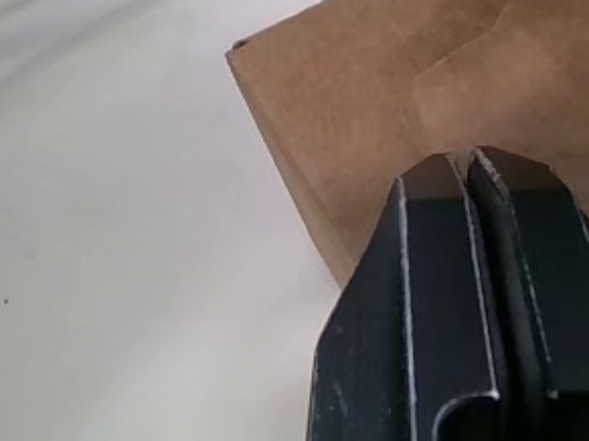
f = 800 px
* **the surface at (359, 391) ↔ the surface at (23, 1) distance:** 19.2 centimetres.
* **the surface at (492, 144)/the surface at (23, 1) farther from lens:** The surface at (23, 1).
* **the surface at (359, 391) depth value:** 6.3 centimetres.
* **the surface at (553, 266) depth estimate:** 7.1 centimetres.
